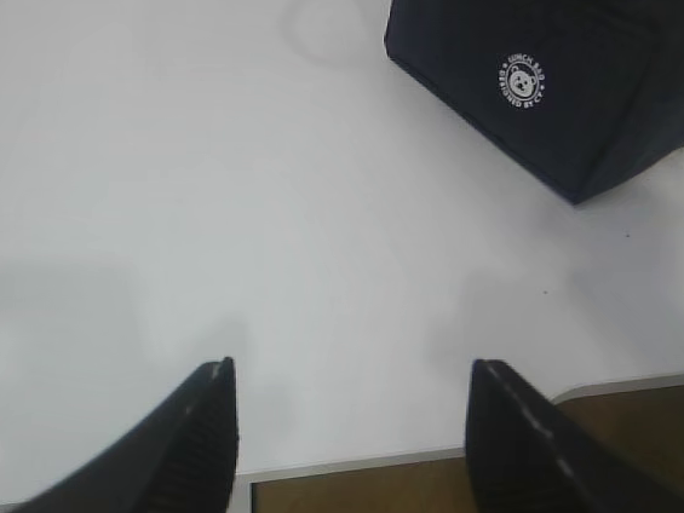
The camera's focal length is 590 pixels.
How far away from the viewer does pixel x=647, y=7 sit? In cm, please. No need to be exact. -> 28
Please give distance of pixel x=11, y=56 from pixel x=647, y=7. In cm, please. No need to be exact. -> 49
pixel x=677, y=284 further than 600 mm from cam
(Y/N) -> N.
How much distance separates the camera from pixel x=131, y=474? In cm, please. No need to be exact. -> 8
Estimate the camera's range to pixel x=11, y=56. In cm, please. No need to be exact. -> 51
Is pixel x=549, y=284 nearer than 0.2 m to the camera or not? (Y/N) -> N.
